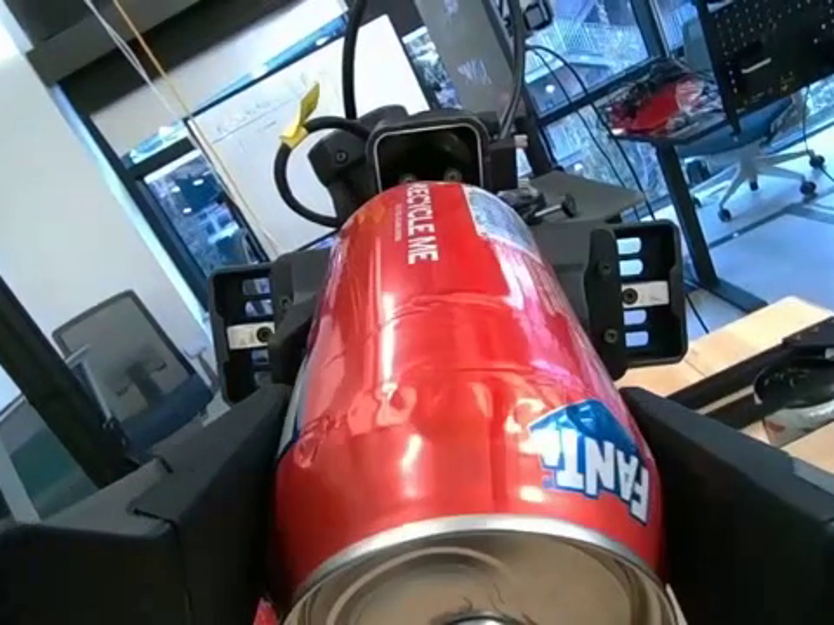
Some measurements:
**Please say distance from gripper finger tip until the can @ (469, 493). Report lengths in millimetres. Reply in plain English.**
Approximately 43 mm.

